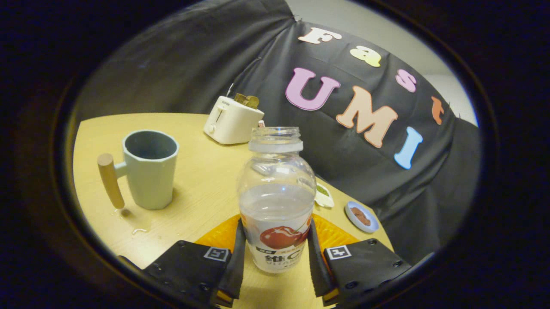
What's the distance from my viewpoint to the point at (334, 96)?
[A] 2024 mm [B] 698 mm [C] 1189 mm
[B] 698 mm
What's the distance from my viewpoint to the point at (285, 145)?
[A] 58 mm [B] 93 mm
[B] 93 mm
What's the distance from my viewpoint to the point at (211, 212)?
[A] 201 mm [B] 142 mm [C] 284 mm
[A] 201 mm
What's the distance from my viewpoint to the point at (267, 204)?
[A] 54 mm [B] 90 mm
[B] 90 mm
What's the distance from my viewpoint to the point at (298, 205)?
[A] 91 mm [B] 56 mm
[A] 91 mm
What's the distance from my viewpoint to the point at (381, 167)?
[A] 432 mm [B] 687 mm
[B] 687 mm
